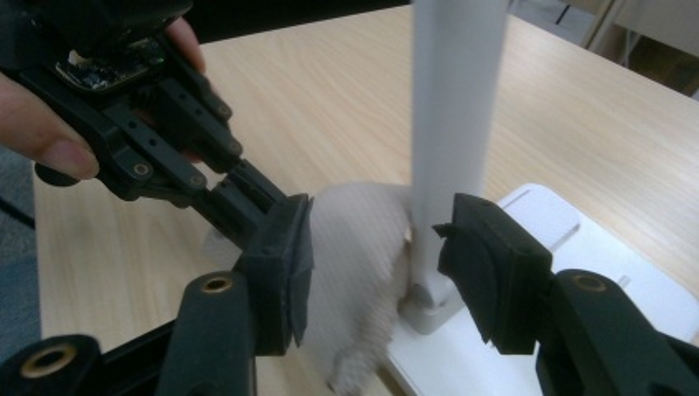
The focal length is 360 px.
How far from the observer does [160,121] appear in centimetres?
18.0

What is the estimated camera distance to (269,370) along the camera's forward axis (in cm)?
18.0

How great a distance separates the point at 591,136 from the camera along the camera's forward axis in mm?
333

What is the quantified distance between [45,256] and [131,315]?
7.5 centimetres

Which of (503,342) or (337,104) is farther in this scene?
(337,104)

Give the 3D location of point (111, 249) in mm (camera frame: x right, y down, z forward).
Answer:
(-149, 32, 223)

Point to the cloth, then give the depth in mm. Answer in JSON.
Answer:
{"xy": [363, 248], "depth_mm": 151}

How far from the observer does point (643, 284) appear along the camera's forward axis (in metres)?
0.21

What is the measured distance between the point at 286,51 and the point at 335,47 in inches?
2.33

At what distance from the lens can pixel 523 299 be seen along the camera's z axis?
70 mm

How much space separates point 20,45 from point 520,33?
0.53m

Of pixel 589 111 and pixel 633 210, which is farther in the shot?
pixel 589 111

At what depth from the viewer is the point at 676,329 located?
0.19 meters

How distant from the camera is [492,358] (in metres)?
0.18

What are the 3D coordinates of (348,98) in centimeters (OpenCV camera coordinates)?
(0.0, -9.8, 35.2)

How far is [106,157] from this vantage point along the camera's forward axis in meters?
0.14

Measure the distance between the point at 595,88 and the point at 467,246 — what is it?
41.8cm

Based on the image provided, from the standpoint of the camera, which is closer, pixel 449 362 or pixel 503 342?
pixel 503 342
